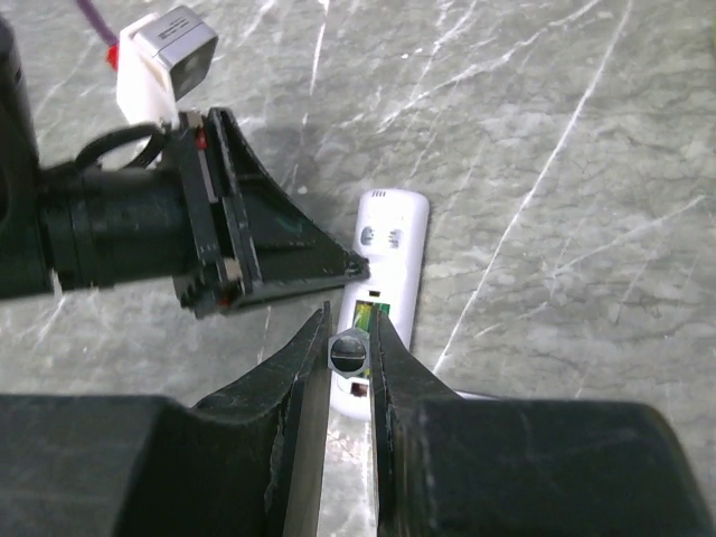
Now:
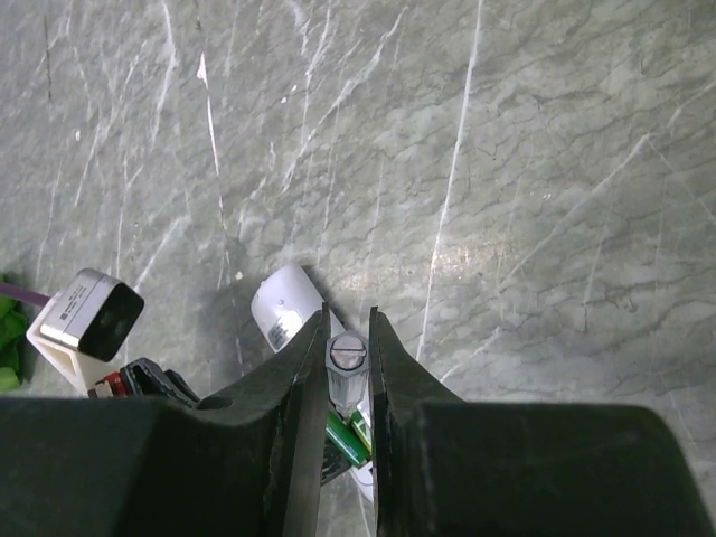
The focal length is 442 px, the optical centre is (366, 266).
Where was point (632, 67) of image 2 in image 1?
[708, 145]
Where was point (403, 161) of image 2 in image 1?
[503, 147]
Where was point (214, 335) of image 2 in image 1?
hidden
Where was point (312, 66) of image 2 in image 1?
[443, 39]
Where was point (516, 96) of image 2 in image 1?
[614, 132]
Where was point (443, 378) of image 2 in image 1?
[483, 332]
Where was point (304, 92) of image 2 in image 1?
[428, 57]
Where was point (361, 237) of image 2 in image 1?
[444, 195]
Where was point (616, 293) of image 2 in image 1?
[648, 301]
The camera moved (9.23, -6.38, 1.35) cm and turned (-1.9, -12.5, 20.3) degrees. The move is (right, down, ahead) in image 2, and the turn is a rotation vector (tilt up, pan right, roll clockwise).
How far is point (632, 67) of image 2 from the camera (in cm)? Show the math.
Match in image 1: (708, 145)
Lens distortion: small
Corrected for the turn = (708, 145) rotated by (1.9, 12.5, -20.3) degrees = (813, -57)
Disparity in x = 813 - 632 = 181 px
Pixels from centre = 813 - 366 = 447 px
Depth = (focal length * move right - pixels from centre * move ahead) / disparity = (442 * 9.23 - 447 * 1.35) / 181 = (4079.66 - 603.45) / 181 = 3476.21 / 181 = 19.2 cm
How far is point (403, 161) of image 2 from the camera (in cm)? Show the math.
Match in image 1: (503, 147)
Lens distortion: small
Corrected for the turn = (503, 147) rotated by (1.9, 12.5, -20.3) degrees = (558, 58)
Disparity in x = 558 - 403 = 155 px
Pixels from centre = 558 - 366 = 192 px
Depth = (focal length * move right - pixels from centre * move ahead) / disparity = (442 * 9.23 - 192 * 1.35) / 155 = (4079.66 - 259.2) / 155 = 3820.46 / 155 = 24.6 cm
